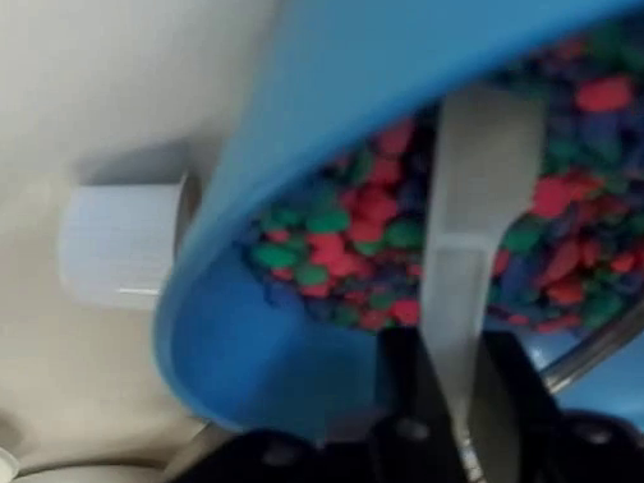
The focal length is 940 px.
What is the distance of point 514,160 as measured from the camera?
5.86 inches

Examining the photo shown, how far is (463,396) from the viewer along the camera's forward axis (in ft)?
0.536

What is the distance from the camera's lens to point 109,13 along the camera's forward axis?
0.181m

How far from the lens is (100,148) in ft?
0.723

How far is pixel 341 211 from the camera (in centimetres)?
16.0

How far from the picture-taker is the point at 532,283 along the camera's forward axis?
19.5 centimetres

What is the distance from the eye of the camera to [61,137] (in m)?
0.215

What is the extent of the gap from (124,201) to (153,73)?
30 mm

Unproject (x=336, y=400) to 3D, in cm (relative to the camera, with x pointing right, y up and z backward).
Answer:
(0.3, -3.4, -20.1)

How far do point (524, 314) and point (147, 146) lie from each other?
0.095m

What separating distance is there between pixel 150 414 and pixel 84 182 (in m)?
0.166

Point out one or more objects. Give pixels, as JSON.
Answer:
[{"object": "shiny metal utensil", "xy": [616, 335]}]

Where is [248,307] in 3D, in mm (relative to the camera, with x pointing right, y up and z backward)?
(-14, -13, -177)

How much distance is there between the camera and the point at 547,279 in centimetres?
19.5

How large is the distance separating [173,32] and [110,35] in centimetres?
1.3
